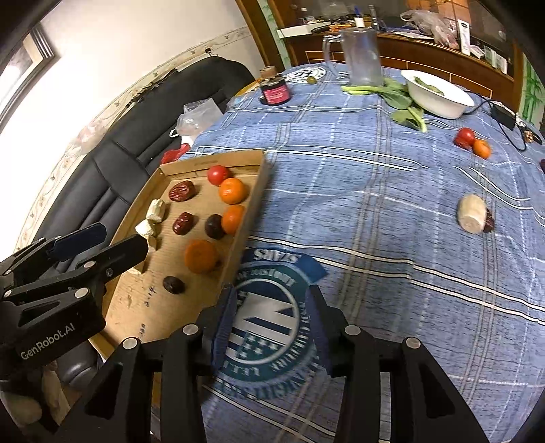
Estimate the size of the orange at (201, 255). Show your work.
Actual size ≈ 3.5 cm
Edge pixels: (201, 239), (201, 273)
Apparent size = 273 − 239 = 34 px
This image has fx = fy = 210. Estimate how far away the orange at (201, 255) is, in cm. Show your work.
Distance = focal length × actual size / apparent size = 210 × 3.5 / 34 = 21.6 cm
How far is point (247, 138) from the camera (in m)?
0.34
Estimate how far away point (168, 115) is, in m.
0.89
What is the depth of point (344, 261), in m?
0.18
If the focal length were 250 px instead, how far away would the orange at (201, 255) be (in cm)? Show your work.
Distance = focal length × actual size / apparent size = 250 × 3.5 / 34 = 25.7 cm
